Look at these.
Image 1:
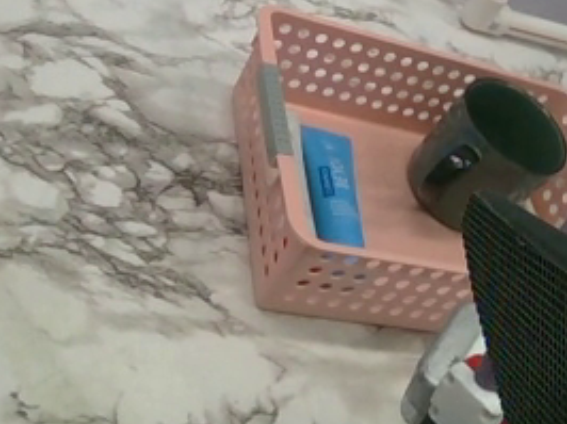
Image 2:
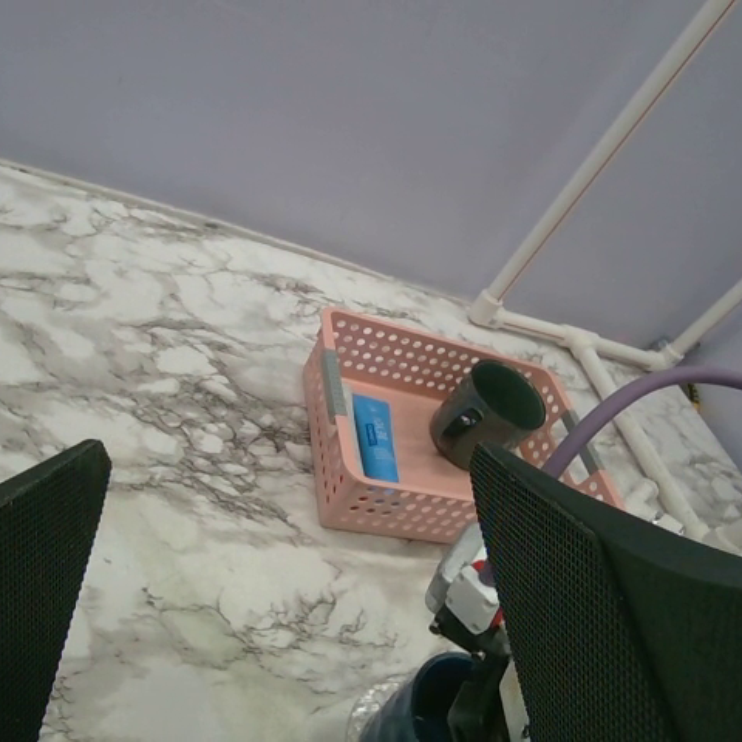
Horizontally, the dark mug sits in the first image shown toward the right.
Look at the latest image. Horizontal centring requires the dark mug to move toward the left.
